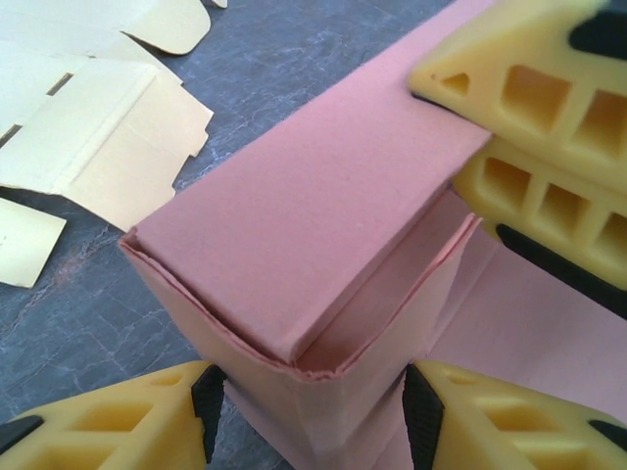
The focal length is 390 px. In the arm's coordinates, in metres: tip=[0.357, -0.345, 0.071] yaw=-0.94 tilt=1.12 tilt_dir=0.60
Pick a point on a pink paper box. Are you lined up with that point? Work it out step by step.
Pink paper box: at (323, 196)
Spot straight below the gripper: (313, 378)
Offset right in the picture: about -0.001 m
Offset up in the picture: about 0.016 m
Picture right, in the arm's axes = (cos(yaw), sin(yaw)) = (cos(-0.94), sin(-0.94)) = (0.590, -0.808)
Picture up, in the arm's axes = (-sin(yaw), cos(yaw)) = (0.808, 0.590)
Move = offset right * picture right + offset up * picture up = -0.001 * (0.590, -0.808) + 0.016 * (0.808, 0.590) = (0.012, 0.010) m
New position = tip + move = (0.357, -0.345) + (0.012, 0.010) = (0.369, -0.335) m
Length of the move = sqrt(0.012^2 + 0.010^2) = 0.016 m
Lined up (within 0.02 m)? 0.016 < 0.02, so yes
